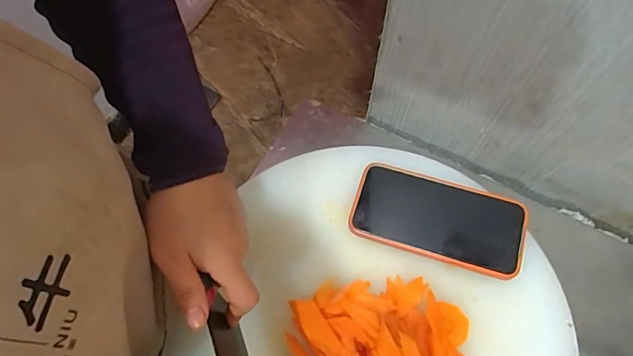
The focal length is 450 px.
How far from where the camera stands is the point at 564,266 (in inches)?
18.40

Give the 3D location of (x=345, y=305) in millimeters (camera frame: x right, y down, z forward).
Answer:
(26, 113, 399)

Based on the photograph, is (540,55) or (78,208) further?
(540,55)

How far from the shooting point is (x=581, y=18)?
330 mm

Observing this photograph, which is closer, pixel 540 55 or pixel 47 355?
pixel 47 355

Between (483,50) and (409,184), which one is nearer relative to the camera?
(483,50)

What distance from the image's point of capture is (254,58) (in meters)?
1.608

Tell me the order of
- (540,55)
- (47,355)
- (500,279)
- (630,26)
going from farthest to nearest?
1. (500,279)
2. (540,55)
3. (630,26)
4. (47,355)

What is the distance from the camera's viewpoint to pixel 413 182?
459 mm

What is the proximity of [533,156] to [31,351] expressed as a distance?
18.70 inches

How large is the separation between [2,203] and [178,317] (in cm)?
25.9

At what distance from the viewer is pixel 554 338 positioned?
0.403 metres

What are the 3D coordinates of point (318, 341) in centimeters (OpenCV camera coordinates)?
(0.2, 14.4, 39.5)

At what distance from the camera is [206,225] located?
312mm

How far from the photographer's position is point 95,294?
0.219 m

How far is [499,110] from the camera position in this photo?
452mm

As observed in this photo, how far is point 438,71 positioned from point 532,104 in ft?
0.308

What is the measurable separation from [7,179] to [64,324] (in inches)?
2.85

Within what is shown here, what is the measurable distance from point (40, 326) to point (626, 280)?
0.511m

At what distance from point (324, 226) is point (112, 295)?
24.3cm

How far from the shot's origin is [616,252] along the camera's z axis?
469 mm

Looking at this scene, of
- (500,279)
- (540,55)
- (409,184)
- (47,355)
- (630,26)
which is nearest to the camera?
(47,355)

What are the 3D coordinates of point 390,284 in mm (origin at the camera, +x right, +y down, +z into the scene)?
(70, 100, 421)
